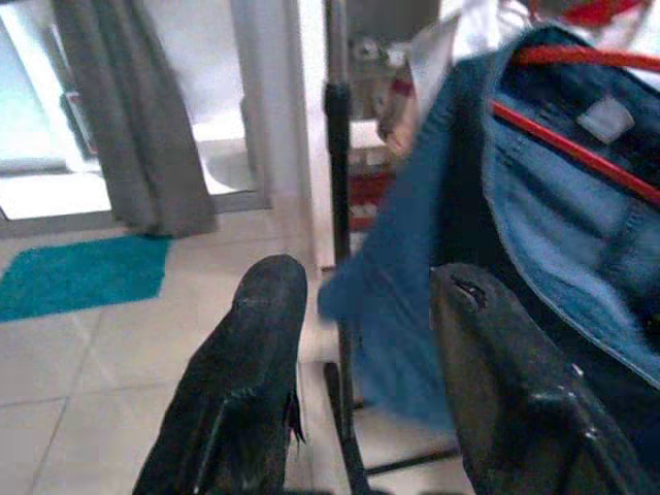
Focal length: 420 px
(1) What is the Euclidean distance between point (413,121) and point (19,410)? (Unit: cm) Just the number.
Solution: 102.2
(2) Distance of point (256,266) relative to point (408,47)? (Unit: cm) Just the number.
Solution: 51.4
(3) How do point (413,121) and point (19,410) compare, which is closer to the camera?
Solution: point (413,121)
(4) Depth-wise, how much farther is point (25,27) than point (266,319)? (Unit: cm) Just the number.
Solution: 105.9
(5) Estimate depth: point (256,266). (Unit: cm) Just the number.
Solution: 9.5
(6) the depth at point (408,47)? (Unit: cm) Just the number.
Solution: 52.6
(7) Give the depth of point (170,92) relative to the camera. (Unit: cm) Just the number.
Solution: 106.4
